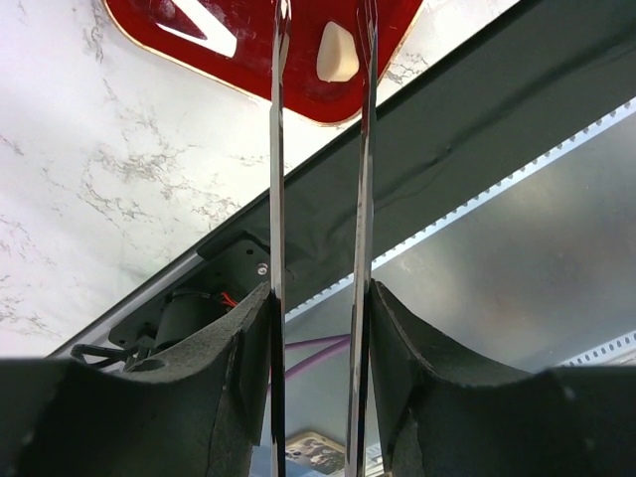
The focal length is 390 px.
Centering the tool tip on the black rail located at x=447, y=130 calls for a sideways translation of 10 cm right.
The gripper's remaining advance to be level with the black rail located at x=447, y=130 is 18 cm.
